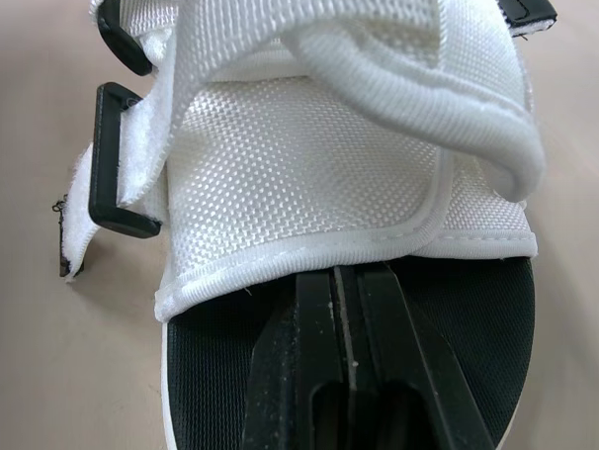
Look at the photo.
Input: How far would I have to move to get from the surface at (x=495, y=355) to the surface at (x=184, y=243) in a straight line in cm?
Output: 7.5 cm
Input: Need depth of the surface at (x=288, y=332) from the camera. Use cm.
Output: 6.3 cm
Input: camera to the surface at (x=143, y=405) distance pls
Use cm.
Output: 9.3 cm
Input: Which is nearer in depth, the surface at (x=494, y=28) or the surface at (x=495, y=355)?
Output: the surface at (x=494, y=28)
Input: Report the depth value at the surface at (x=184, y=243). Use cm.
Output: 8.0 cm
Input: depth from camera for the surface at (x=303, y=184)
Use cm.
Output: 7.7 cm
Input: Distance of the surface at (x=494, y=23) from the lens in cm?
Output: 7.0 cm
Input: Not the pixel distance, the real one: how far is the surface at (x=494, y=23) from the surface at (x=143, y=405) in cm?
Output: 11.1 cm
